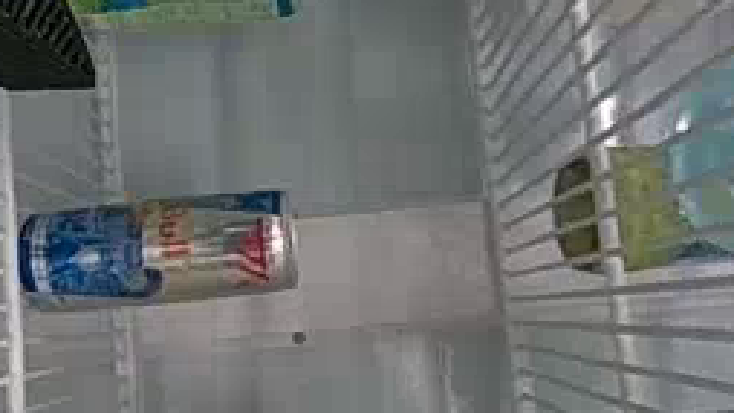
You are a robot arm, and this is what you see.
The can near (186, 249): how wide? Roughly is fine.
About 5cm across.
